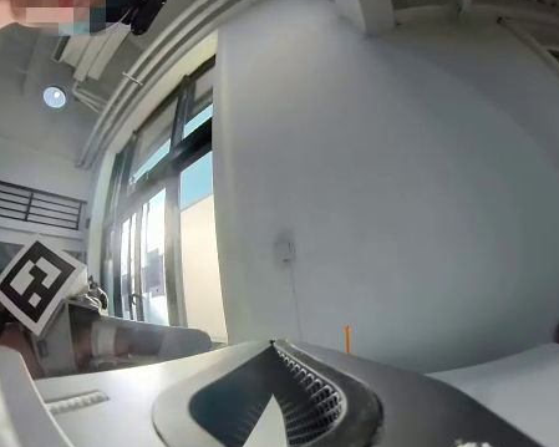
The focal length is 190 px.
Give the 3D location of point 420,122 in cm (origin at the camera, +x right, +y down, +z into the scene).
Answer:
(56.9, -43.1, 63.9)

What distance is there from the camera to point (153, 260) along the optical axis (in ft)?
5.803

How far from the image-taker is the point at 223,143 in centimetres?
114.5

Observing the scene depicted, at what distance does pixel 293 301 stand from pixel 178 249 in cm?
138.0

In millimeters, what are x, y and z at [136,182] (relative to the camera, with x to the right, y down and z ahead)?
(-1982, -627, 2274)

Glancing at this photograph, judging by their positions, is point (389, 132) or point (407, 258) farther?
point (389, 132)

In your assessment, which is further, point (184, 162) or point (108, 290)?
point (108, 290)

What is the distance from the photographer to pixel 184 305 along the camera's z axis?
1.465 m

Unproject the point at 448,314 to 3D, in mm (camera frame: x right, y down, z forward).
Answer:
(559, 277, 447)

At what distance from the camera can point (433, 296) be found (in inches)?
19.22

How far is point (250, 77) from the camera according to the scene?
122.7 centimetres

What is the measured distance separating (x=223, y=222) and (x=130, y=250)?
1.985 metres

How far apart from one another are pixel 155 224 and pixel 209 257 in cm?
101.3

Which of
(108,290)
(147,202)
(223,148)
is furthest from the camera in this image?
(108,290)

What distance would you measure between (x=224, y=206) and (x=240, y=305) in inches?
20.83

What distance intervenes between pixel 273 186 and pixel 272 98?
593mm

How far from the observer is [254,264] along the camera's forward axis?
847 mm

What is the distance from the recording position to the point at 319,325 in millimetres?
644

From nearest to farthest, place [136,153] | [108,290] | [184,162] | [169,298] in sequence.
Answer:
[169,298] → [184,162] → [108,290] → [136,153]

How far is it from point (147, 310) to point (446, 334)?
2.452 meters

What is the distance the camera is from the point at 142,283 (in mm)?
1827

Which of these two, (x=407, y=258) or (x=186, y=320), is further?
(x=186, y=320)

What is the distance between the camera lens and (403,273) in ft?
1.826
